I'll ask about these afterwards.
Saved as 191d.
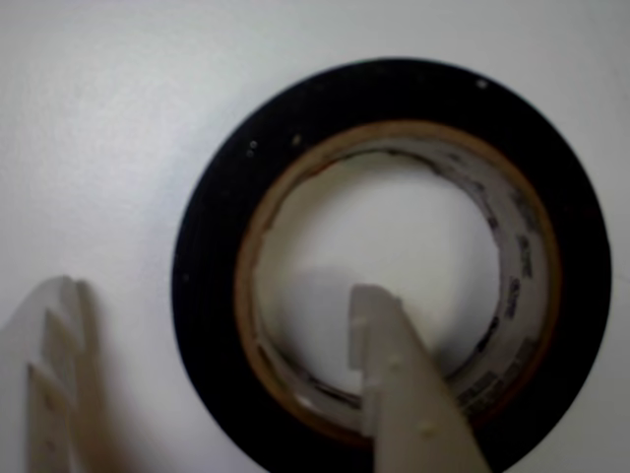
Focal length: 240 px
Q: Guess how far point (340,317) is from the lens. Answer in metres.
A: 0.114
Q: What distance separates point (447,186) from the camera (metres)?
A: 0.112
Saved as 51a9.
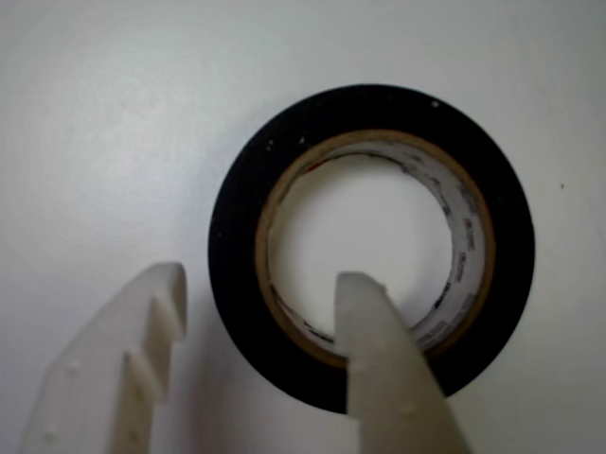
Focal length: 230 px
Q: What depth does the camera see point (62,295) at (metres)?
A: 0.145
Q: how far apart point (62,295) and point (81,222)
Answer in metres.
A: 0.047
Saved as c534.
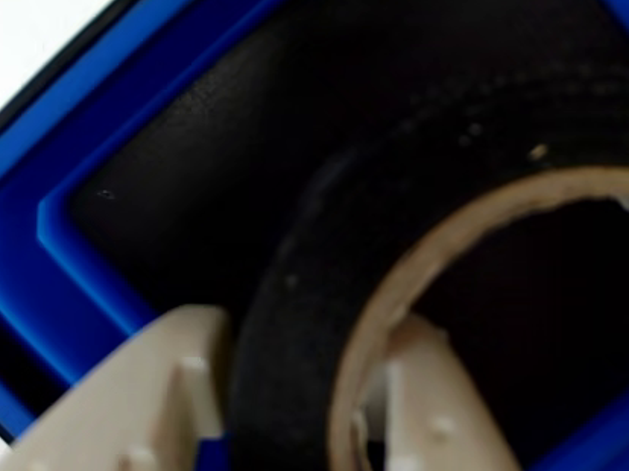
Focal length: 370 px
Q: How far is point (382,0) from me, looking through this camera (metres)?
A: 0.145
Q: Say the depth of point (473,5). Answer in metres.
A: 0.146
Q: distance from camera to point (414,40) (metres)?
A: 0.147
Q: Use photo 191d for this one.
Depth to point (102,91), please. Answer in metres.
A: 0.106
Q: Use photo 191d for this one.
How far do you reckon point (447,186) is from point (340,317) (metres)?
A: 0.079
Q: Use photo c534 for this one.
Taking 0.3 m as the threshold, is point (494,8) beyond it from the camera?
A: no
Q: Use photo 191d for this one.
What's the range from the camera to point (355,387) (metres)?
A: 0.114
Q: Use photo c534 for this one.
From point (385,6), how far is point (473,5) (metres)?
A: 0.034
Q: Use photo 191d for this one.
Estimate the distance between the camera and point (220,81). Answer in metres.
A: 0.107
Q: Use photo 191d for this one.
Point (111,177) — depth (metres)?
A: 0.108
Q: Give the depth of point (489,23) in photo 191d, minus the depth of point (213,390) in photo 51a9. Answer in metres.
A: -0.031
